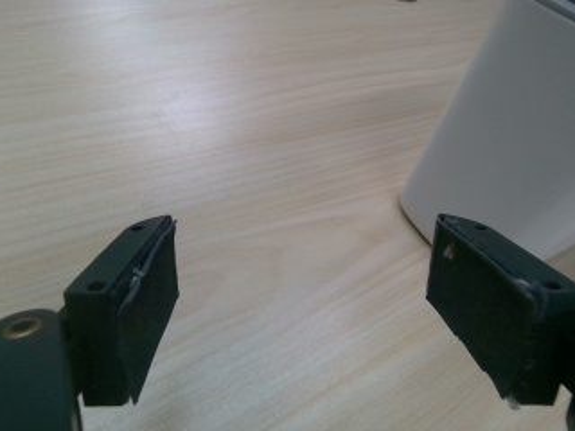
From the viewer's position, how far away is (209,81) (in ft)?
0.848

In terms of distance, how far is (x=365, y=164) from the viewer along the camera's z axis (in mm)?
234

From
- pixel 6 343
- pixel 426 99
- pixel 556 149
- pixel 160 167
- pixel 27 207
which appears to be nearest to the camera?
pixel 6 343

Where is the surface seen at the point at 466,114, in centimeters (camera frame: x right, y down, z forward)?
(7.2, -4.1, 16.1)

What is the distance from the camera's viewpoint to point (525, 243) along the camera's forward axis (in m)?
0.164

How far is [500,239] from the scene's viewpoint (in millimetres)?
87

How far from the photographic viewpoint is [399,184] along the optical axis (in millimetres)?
228

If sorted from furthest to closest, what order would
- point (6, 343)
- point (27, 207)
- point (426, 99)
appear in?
point (426, 99), point (27, 207), point (6, 343)

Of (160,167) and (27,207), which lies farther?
(160,167)

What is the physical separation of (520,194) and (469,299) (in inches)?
3.49

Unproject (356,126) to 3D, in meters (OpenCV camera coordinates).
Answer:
(0.045, -0.058, 0.258)

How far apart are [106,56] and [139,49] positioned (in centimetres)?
2.4

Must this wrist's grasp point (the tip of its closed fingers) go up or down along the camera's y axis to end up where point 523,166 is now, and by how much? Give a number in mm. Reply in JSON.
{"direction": "up", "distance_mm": 26}

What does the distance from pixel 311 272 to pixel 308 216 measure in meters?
0.033

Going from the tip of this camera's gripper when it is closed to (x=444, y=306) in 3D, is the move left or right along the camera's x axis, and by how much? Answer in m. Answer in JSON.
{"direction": "right", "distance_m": 0.033}

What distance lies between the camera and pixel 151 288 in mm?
82

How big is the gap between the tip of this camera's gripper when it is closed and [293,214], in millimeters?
84

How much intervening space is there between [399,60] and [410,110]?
76 millimetres

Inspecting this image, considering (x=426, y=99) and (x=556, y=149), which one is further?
(x=426, y=99)

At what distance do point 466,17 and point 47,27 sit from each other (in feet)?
1.352

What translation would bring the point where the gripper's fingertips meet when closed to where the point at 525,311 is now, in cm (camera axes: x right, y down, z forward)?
(3.8, 0.9, -4.5)

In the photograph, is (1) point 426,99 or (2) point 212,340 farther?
(1) point 426,99

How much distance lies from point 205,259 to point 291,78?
0.545 feet

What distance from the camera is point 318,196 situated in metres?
0.209

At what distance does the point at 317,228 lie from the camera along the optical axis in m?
0.195

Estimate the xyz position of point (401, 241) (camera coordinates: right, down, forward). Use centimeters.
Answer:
(5.7, 1.3, 20.0)

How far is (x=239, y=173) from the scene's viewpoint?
209 mm
